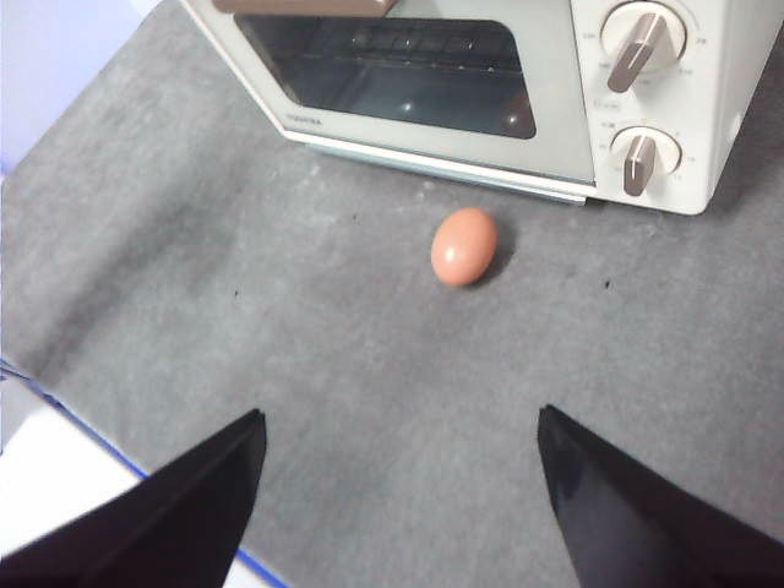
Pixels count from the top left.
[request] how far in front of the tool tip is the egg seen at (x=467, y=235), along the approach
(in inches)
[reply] 10.3 in.
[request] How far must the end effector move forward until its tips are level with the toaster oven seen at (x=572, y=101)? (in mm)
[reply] 214 mm.
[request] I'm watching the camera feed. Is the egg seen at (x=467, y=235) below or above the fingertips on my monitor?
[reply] Above.
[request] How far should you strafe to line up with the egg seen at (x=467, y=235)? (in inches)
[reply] 1.8 in right.
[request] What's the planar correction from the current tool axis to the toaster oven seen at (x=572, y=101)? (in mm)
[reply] 92 mm right, then 60 mm up.
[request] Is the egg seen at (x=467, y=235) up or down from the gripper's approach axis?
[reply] Down.
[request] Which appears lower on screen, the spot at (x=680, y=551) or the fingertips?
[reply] The spot at (x=680, y=551).
